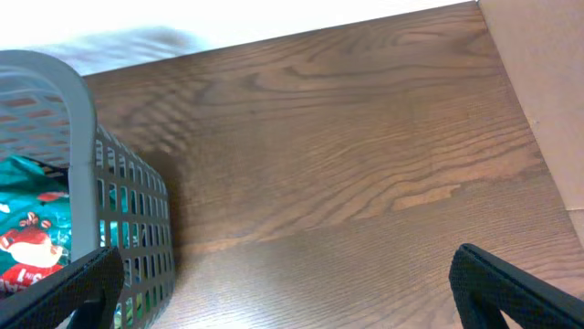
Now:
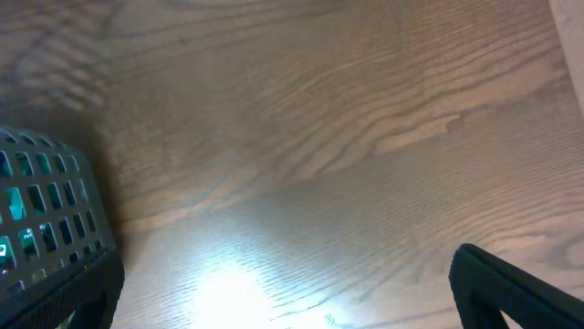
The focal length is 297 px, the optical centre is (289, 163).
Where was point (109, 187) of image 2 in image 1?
[178, 214]
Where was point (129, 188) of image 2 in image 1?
[193, 216]
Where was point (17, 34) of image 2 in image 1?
[137, 97]
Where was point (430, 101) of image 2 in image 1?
[437, 172]
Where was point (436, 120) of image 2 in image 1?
[442, 187]
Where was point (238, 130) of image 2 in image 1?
[286, 179]
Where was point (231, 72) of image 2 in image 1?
[285, 137]
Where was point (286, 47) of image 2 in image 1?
[328, 123]
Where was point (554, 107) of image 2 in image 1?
[536, 186]
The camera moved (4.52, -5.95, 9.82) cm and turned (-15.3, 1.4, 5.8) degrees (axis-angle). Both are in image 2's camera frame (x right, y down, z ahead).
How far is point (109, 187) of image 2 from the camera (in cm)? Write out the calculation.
In image 1: (178, 214)
Lens distortion: small
With the camera's turn undone = (178, 214) rotated by (15.3, -1.4, -5.8) degrees = (173, 146)
Disparity in x = 173 − 109 = 64 px
Pixels from centre = 173 − 289 = -116 px
Depth = (focal length × move right − pixels from centre × move ahead) ÷ disparity = (297 × 4.52 − (-116) × 9.82) ÷ 64 = (1342.44 − (-1139.12)) ÷ 64 = 2481.56 ÷ 64 = 38.8 cm
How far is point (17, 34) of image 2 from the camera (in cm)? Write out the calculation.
In image 1: (137, 97)
Lens distortion: small
With the camera's turn undone = (137, 97) rotated by (15.3, -1.4, -5.8) degrees = (102, 24)
Disparity in x = 102 − 17 = 85 px
Pixels from centre = 102 − 289 = -187 px
Depth = (focal length × move right − pixels from centre × move ahead) ÷ disparity = (297 × 4.52 − (-187) × 9.82) ÷ 85 = (1342.44 − (-1836.34)) ÷ 85 = 3178.78 ÷ 85 = 37.4 cm
